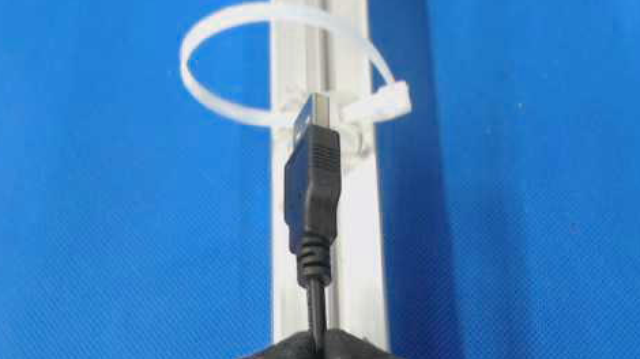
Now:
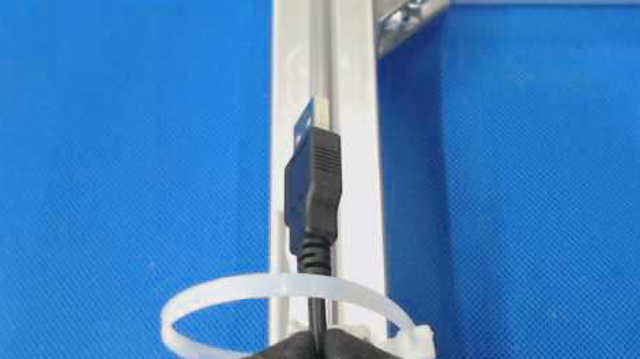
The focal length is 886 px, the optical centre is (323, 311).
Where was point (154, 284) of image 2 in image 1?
[174, 89]
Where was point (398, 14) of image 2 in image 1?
out of view
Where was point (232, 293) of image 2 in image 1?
[240, 14]
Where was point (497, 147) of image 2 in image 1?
out of view
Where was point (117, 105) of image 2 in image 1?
out of view
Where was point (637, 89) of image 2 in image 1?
out of view
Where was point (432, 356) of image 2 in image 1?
[409, 107]
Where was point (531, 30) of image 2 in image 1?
out of view
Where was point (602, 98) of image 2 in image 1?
out of view
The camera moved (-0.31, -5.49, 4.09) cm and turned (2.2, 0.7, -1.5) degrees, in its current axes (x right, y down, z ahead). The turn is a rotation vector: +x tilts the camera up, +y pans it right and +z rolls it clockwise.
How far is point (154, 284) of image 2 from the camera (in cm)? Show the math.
Same point in image 1: (174, 89)
Lens distortion: small
Without the rotation = (174, 89) rotated by (-2.2, -0.7, 1.5) degrees = (170, 120)
Shift in y = 120 - 284 = -164 px
Pixels from centre = 120 - 311 = -191 px
Depth = (focal length * move down - pixels from centre * move ahead) / shift = (886 * (-5.49) - (-191) * 4.09) / (-164) = (-4864.14 - (-781.19)) / (-164) = -4082.95 / (-164) = 24.9 cm
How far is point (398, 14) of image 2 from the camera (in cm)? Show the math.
Same point in image 1: out of view, so can't triangulate
Depth ≈ 25.3 cm
